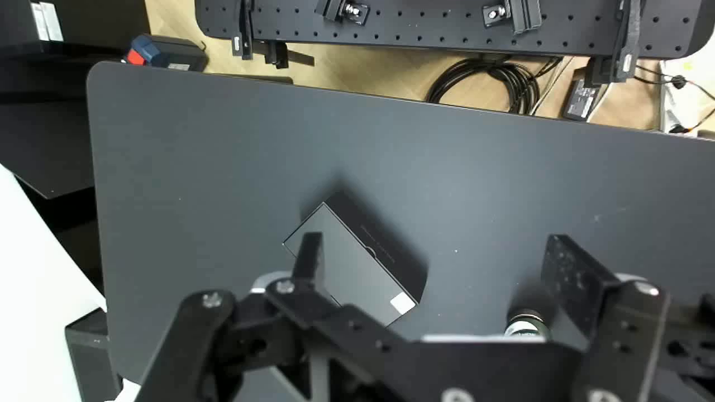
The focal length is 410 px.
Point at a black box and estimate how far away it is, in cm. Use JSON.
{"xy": [373, 278], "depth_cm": 59.2}
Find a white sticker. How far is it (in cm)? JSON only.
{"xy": [58, 34], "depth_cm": 123.4}
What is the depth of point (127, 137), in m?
0.756
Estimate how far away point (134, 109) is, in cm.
73.5
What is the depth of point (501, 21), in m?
0.530
